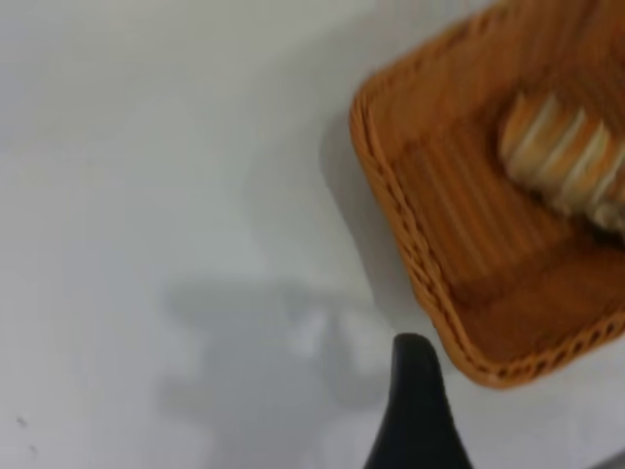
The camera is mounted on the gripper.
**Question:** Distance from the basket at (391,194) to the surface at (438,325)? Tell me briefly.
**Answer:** Taking depth into account, the surface at (438,325) and the basket at (391,194) are 8.1 centimeters apart.

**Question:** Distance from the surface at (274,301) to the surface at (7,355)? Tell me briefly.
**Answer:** Taking depth into account, the surface at (7,355) and the surface at (274,301) are 18.3 centimeters apart.

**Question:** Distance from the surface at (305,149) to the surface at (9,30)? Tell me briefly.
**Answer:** Taking depth into account, the surface at (9,30) and the surface at (305,149) are 22.3 centimeters apart.

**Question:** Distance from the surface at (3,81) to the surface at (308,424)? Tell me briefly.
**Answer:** Taking depth into account, the surface at (308,424) and the surface at (3,81) are 32.1 centimeters apart.

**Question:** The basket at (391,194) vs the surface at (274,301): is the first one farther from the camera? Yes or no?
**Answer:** No.

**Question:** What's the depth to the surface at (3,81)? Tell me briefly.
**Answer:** The z-distance from the camera to the surface at (3,81) is 42.2 centimeters.

